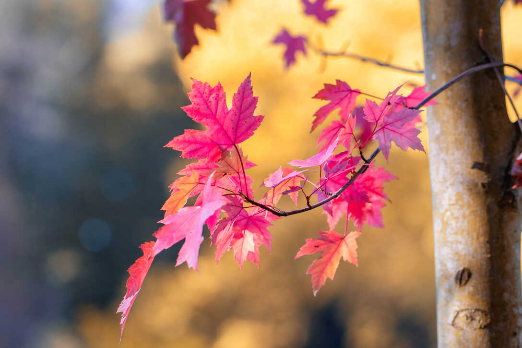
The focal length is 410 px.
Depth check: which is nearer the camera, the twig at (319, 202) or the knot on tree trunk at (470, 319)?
Should be the twig.
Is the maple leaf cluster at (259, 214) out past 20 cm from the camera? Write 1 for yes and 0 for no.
1
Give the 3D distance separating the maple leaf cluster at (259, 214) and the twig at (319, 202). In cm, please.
Close to 7.7 cm.
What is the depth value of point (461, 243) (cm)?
It's roughly 43.7 cm from the lens.
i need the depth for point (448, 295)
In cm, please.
About 44.3 cm from the camera.
